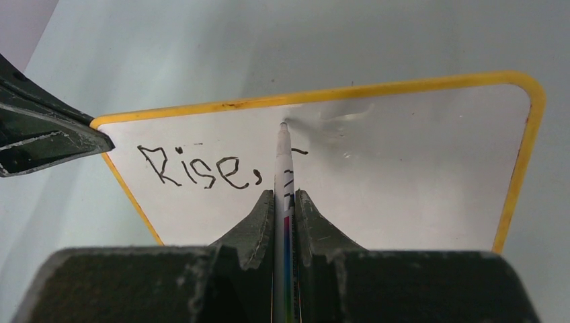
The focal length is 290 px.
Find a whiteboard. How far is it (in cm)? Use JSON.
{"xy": [409, 175], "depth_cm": 18.2}
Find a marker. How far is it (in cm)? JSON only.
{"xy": [286, 293], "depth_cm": 9.5}
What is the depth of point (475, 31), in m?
0.322
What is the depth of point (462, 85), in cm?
14.4
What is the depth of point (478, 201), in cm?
18.0
